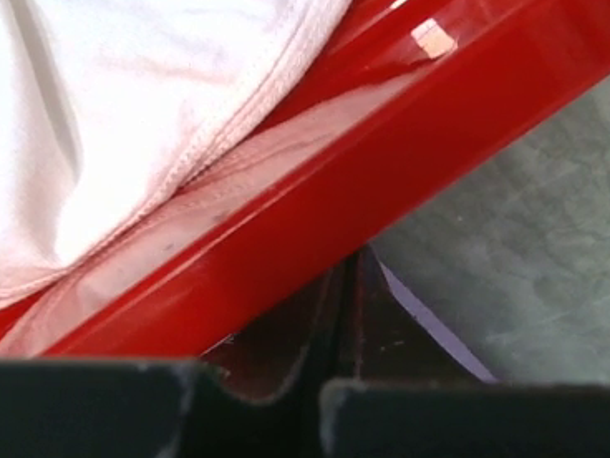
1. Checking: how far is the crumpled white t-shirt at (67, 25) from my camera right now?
The image puts the crumpled white t-shirt at (67, 25) at a depth of 143 millimeters.
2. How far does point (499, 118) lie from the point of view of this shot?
The range from the camera to point (499, 118) is 83 millimeters.
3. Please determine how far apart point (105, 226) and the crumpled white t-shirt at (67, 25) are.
The straight-line distance between point (105, 226) and the crumpled white t-shirt at (67, 25) is 45 millimeters.
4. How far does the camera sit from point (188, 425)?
Along the camera's viewing axis, point (188, 425) is 39 millimeters out.
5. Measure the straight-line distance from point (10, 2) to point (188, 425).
The distance of point (10, 2) from point (188, 425) is about 132 millimeters.
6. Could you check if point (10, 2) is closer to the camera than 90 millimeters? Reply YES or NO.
NO
